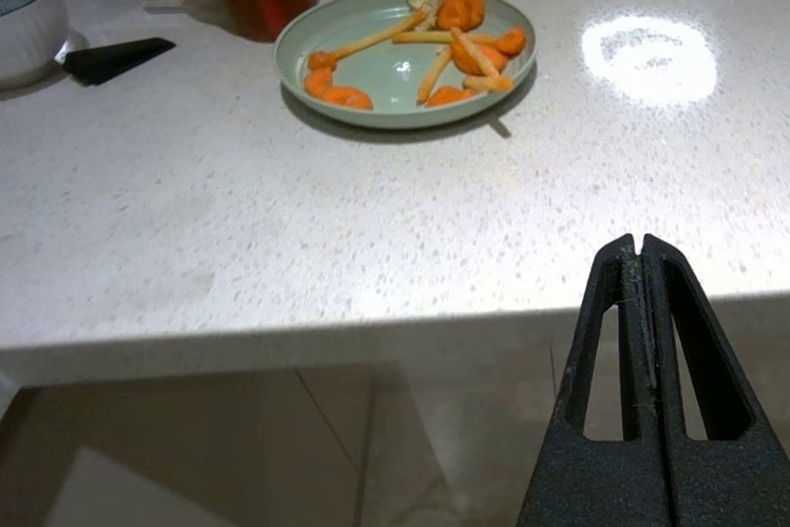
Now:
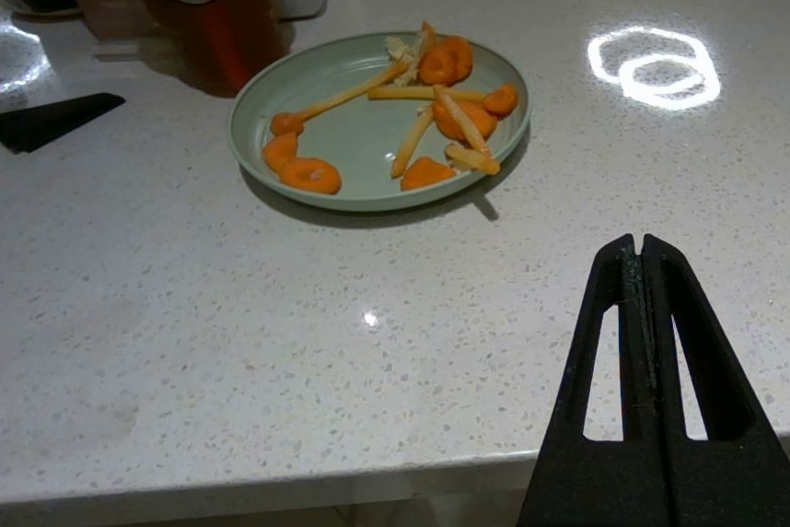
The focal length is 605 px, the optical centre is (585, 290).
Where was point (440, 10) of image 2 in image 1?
out of view
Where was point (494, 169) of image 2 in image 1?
[508, 87]
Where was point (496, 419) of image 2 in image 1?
[514, 282]
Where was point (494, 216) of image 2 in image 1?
[507, 135]
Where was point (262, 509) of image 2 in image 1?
[317, 361]
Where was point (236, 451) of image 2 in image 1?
[298, 305]
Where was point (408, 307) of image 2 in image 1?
[436, 202]
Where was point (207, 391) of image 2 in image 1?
[270, 263]
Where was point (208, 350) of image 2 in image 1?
[268, 233]
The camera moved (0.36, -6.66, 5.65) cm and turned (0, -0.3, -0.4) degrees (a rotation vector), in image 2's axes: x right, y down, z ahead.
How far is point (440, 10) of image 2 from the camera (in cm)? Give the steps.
Match in image 1: out of view, so can't triangulate
Estimated depth ≈ 55.6 cm
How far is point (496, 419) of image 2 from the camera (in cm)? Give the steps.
Match in image 1: (514, 282)
Lens distortion: small
Corrected for the turn = (514, 282) rotated by (0, 0.3, 0.4) degrees = (517, 282)
Disparity in y = 282 - 419 = -137 px
Pixels from centre = 282 - 290 = -8 px
Depth = (focal length · move down - pixels from centre · move ahead) / disparity = (605 · (-6.66) - (-8) · 5.65) / (-137) = (-4029.3 - (-45.2)) / (-137) = -3984.1 / (-137) = 29.1 cm
